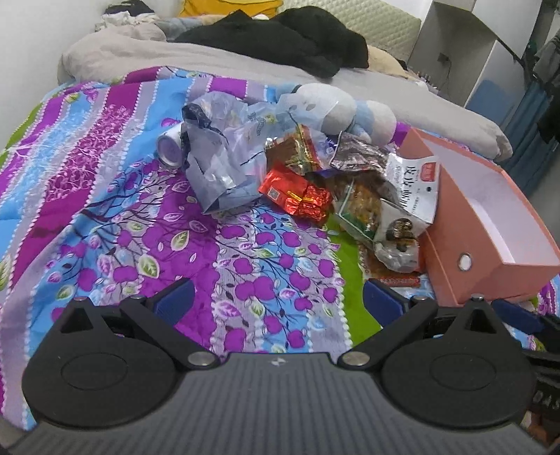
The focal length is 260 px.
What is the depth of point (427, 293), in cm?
32.2
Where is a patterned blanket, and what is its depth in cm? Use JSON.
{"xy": [140, 217], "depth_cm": 27.8}
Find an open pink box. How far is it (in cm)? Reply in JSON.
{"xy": [455, 245], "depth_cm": 29.6}
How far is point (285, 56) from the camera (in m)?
0.680
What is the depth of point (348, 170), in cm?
36.8
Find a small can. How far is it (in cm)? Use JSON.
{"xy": [170, 149], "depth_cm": 35.6}
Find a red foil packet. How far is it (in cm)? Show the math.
Position in the image: (280, 191)
Edge pixels: (265, 177), (328, 214)
Span in pixels = sqrt((328 - 265)^2 + (214 - 177)^2) = 73 px
Real span ≈ 10.2 cm
Distance from the camera = focal length * real span / span in pixels = 260 * 10.2 / 73 = 36.3 cm
